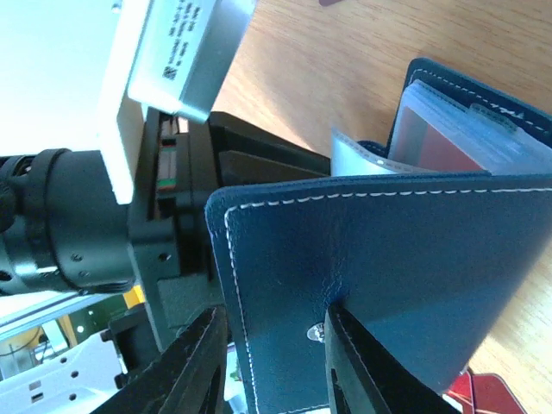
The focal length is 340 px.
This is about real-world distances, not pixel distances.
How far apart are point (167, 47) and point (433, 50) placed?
0.303 feet

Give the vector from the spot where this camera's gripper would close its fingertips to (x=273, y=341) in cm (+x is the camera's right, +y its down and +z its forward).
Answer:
(-0.1, 0.6, 0.4)

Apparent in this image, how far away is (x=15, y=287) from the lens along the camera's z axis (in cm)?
12.6

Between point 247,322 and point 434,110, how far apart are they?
9.0 cm

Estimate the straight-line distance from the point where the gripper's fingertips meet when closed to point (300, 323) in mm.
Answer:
7

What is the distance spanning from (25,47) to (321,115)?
0.400 meters

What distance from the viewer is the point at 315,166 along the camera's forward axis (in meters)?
0.162

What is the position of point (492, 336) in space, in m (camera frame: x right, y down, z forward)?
(0.090, 0.054, 0.138)

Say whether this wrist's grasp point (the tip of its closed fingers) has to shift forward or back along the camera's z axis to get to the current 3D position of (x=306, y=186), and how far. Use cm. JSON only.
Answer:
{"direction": "back", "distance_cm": 2.3}

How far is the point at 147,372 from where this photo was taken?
0.198 feet

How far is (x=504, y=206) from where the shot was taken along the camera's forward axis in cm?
8.3

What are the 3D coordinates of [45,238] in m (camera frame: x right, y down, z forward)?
(-0.081, 0.012, 0.120)

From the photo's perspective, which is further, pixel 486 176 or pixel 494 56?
pixel 494 56

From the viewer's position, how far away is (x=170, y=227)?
9.9cm

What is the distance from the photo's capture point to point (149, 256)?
0.324 feet

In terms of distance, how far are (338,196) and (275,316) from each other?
1.56 inches

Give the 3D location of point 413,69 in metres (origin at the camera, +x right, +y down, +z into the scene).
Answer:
(0.053, -0.051, 0.128)

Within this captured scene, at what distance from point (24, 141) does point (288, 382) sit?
0.507m

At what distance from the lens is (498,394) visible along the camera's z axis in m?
0.144

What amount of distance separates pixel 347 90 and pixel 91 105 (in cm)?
43.6

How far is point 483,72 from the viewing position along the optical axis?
10.9 centimetres

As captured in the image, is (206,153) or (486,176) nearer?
(486,176)

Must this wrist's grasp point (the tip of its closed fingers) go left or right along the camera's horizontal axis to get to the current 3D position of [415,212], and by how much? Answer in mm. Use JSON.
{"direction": "right", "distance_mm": 33}

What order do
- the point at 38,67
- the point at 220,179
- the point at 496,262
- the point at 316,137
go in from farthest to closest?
the point at 38,67 > the point at 316,137 > the point at 220,179 > the point at 496,262

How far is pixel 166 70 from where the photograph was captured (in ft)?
0.306

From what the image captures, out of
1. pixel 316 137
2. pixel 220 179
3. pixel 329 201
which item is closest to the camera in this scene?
pixel 329 201

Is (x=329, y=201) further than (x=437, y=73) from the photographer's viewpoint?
No
